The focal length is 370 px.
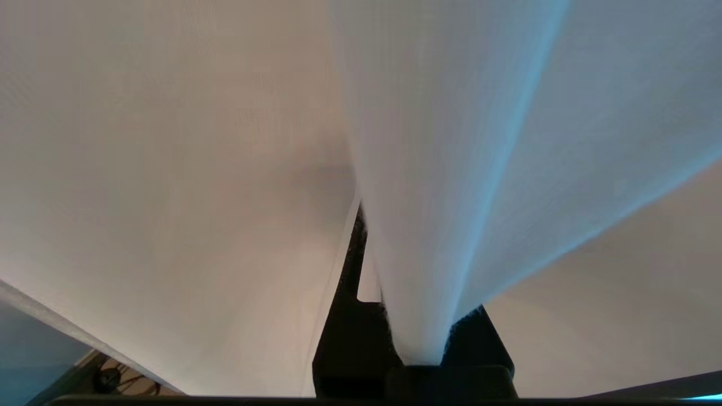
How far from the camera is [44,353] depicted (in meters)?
0.816

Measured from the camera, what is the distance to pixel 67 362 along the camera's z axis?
858 millimetres

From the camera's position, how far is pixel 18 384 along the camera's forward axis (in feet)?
2.731

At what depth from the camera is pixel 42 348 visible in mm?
809

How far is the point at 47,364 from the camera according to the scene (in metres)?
0.837

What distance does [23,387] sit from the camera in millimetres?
847

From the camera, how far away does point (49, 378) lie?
0.867 metres

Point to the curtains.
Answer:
[451,140]
